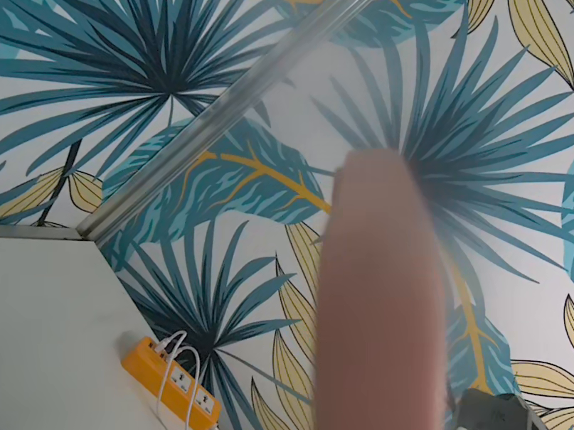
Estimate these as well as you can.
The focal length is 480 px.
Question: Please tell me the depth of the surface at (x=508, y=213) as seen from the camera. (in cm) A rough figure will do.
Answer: About 69 cm.

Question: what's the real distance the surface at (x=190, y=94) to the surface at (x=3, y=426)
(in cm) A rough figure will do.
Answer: About 47 cm.

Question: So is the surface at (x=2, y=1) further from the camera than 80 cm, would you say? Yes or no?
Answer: No.

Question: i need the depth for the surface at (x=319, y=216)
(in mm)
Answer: About 783 mm.

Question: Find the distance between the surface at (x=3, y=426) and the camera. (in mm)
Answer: About 502 mm.

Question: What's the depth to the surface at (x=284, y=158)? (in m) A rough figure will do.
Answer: About 0.81 m.

